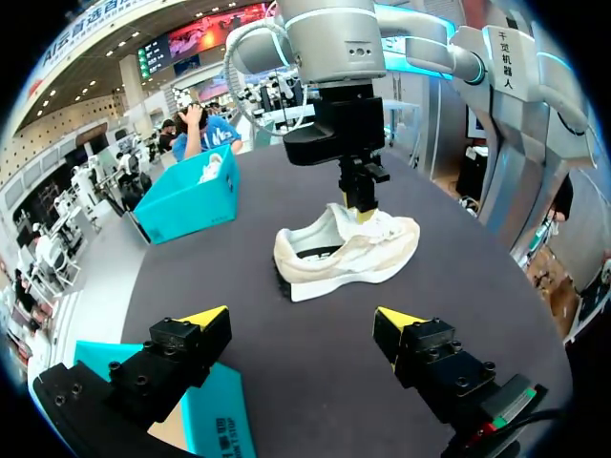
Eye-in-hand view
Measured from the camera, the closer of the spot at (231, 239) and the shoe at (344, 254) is the shoe at (344, 254).
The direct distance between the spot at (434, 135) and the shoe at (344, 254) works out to 203.9cm.
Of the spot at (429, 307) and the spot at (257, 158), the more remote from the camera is the spot at (257, 158).
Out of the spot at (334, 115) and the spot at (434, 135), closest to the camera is the spot at (334, 115).
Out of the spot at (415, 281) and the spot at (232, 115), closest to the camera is the spot at (415, 281).
